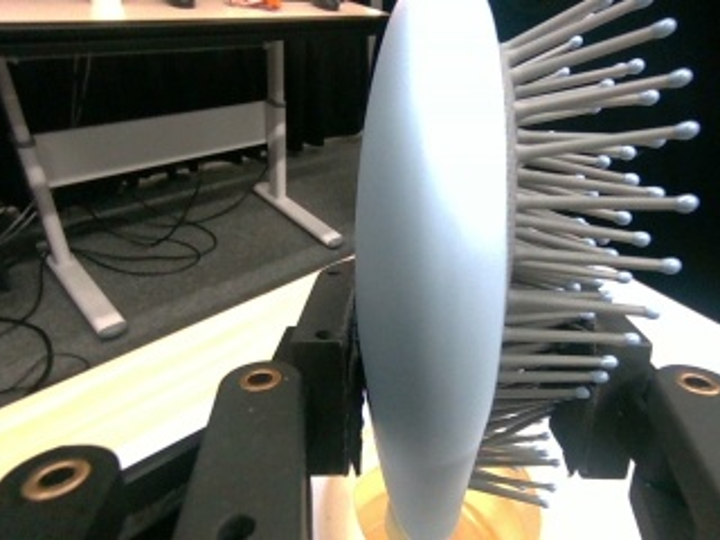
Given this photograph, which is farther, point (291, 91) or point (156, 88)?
point (291, 91)

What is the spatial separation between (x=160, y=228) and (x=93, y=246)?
208 millimetres

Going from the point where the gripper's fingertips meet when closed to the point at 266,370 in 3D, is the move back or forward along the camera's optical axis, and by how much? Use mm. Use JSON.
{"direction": "back", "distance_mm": 36}

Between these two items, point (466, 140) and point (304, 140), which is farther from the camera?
point (304, 140)

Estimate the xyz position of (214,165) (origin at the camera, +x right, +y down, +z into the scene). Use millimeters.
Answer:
(-609, -445, 2138)

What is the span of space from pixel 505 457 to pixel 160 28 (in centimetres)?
98.8

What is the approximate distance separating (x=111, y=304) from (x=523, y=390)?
145.8cm

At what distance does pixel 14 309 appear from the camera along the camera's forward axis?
1.385m

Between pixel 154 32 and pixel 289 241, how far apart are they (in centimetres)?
91.1

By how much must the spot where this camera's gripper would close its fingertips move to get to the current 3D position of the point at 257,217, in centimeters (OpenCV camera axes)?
(-39.1, -20.2, 173.0)

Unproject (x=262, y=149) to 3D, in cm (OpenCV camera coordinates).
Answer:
(-41.8, -52.2, 216.5)

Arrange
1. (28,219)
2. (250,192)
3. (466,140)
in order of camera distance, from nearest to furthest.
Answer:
(466,140)
(28,219)
(250,192)

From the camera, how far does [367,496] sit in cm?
19.8

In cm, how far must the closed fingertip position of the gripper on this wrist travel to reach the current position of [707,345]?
44.4

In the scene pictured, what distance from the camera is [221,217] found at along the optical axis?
182.1 cm

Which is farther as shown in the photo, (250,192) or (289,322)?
(250,192)

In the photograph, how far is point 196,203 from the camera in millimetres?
1881

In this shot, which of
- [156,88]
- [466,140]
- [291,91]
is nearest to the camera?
[466,140]

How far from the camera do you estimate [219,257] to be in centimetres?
162.3

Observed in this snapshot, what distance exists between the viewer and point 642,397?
0.074 m

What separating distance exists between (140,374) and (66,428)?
0.192ft

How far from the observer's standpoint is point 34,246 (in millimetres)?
1615

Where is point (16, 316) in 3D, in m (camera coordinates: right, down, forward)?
(-0.897, 0.122, 1.366)

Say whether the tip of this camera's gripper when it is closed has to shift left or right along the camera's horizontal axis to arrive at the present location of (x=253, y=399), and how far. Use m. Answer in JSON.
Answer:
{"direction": "left", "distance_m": 0.035}

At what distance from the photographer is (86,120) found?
4.825ft

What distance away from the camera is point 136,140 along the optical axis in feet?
4.933

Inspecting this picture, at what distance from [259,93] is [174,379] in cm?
154.6
